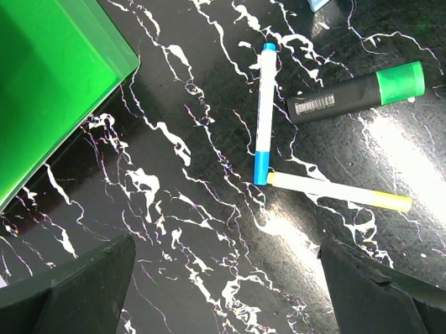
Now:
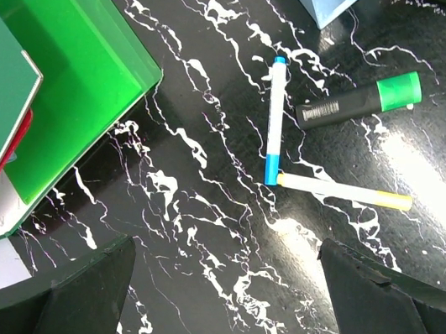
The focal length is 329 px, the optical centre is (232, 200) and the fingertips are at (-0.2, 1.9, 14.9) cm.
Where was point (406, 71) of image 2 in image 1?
[409, 61]
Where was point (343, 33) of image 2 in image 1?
[340, 17]
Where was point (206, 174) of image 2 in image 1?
[190, 172]
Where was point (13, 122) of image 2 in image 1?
out of view
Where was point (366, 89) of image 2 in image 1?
[364, 80]
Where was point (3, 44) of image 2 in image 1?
out of view
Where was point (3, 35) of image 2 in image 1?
out of view
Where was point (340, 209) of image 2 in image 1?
[335, 211]
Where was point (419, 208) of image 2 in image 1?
[419, 209]
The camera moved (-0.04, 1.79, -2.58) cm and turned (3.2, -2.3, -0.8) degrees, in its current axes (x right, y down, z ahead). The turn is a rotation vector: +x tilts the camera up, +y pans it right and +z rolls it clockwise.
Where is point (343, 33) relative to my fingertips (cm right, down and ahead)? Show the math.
Match in image 1: (340, 17)
Lens distortion: small, but the parallax is too slight for a reliable depth
Depth by eye: about 30.1 cm
Right of the camera: about 10.4 cm
Down from the camera: about -15.4 cm
From the fingertips = (right, down, depth) - fingertips = (10.4, -15.4, 30.1) - (-0.2, 1.9, 14.9) = (10.6, -17.3, 15.2) cm
Is that point where the fingertips would close? no
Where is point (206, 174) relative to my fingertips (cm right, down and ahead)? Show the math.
Match in image 1: (190, 172)
Lens distortion: small
Corrected for the turn = (190, 172) rotated by (-3.2, 2.3, 0.8) degrees = (204, 190)
Disparity in y = 190 - 174 = 16 px
Pixels from centre = 190 - 200 = -10 px
Depth = (focal length * move down - pixels from centre * move ahead) / disparity = (329 * 1.79 - (-10) * (-2.58)) / 16 = (588.91 - 25.8) / 16 = 563.11 / 16 = 35.2 cm
Right of the camera = (x - centre x) * depth / focal length = (206 - 232) * 35.2 / 329 = -2.8 cm
Down from the camera = (y - centre y) * depth / focal length = (174 - 200) * 35.2 / 329 = -2.8 cm
From the fingertips = (right, down, depth) - fingertips = (-2.8, -2.8, 35.2) - (-0.2, 1.9, 14.9) = (-2.6, -4.7, 20.3) cm
Is that point where the fingertips would close? no
